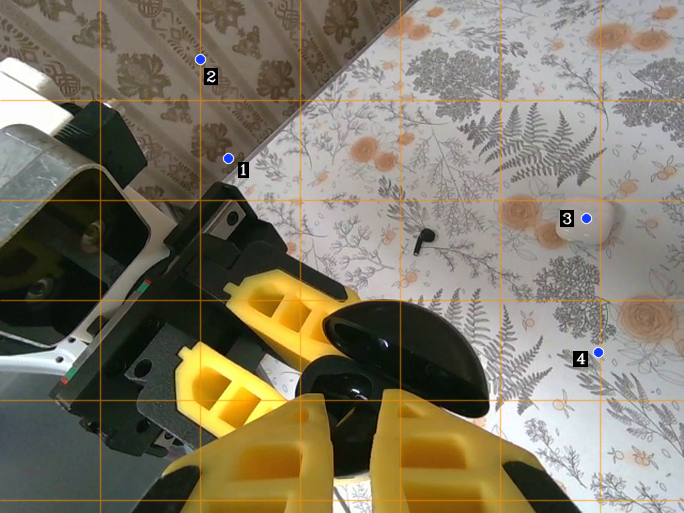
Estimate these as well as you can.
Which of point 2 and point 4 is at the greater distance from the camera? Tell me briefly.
Of point 2 and point 4, the more distant from the viewpoint is point 2.
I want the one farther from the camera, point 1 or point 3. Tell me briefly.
Of point 1 and point 3, the one farther from the camera is point 1.
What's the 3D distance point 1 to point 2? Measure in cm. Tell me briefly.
Between point 1 and point 2, the distance is 16.6 centimeters.
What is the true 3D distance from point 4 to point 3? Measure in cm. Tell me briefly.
The distance of point 4 from point 3 is about 12.0 centimeters.
